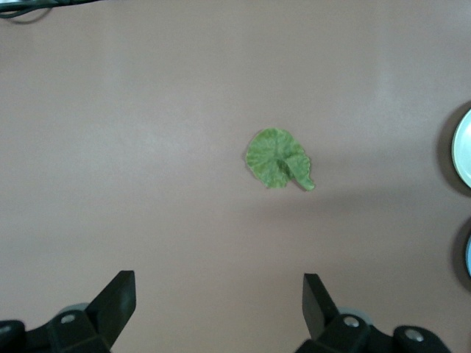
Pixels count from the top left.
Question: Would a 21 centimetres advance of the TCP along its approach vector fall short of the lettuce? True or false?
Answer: True

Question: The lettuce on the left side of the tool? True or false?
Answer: False

